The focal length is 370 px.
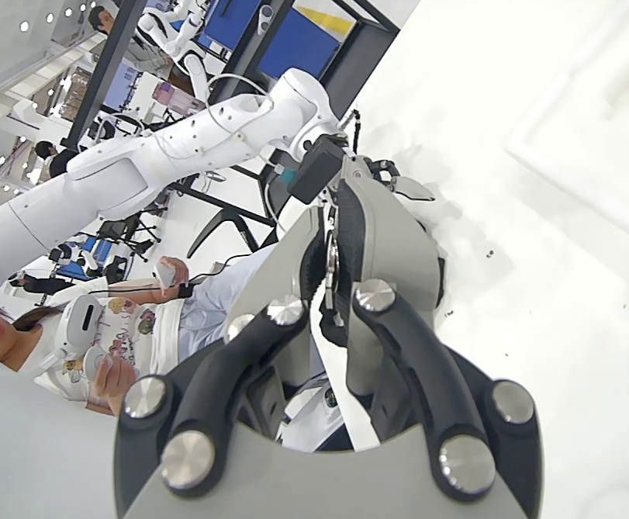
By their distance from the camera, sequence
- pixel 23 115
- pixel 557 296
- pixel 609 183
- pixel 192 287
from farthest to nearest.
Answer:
pixel 23 115 > pixel 192 287 > pixel 557 296 > pixel 609 183

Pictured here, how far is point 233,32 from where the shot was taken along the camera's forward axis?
183.5 cm

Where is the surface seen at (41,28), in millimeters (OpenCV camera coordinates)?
(-4288, -3550, 5361)

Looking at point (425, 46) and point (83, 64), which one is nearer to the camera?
point (425, 46)

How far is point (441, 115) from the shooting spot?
519 mm

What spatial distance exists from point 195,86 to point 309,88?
2645mm

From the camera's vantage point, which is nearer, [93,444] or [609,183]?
[609,183]

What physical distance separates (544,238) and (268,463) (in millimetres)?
381

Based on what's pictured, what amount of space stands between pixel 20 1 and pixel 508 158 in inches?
279.91

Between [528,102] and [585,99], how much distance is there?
0.092 meters

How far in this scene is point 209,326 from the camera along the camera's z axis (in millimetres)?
998

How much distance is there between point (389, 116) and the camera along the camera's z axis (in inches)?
24.38

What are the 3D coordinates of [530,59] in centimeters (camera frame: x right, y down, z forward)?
(27.1, -25.0, 41.1)

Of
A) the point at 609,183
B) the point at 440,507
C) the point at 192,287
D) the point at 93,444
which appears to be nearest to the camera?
the point at 440,507

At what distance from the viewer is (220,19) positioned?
5.793 feet

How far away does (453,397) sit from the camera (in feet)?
0.227

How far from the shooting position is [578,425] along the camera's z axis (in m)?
0.299

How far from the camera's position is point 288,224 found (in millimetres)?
803

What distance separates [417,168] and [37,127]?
671.7 centimetres

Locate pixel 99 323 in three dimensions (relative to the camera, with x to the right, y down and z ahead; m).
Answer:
(-0.518, 0.150, 0.939)

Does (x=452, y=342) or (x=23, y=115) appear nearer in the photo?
(x=452, y=342)

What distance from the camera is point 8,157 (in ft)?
18.396

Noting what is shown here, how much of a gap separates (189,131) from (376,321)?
0.496 m
